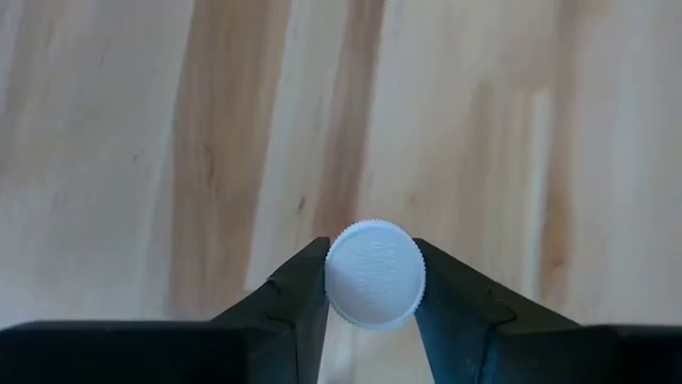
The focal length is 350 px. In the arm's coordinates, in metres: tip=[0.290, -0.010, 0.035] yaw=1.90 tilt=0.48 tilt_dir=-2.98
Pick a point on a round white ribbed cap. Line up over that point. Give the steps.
Round white ribbed cap: pixel (375, 273)
Where the gripper would land: (375, 255)
Gap right in the image ≈ -0.005 m
Gap up in the image ≈ -0.002 m
Image right, in the arm's axes = (cos(yaw), sin(yaw)) = (cos(1.90), sin(1.90)) = (-0.323, 0.946)
Image up, in the arm's axes = (-sin(yaw), cos(yaw)) = (-0.946, -0.323)
Move = gap right × image right + gap up × image up = -0.005 × (-0.323, 0.946) + (-0.002) × (-0.946, -0.323) = (0.004, -0.004) m
Goal = tip + move = (0.290, -0.010) + (0.004, -0.004) = (0.294, -0.014) m
Length of the move = √(0.004² + (-0.004)²) = 0.006 m
Already lined up (within 0.02 m)? 0.006 < 0.02, so yes
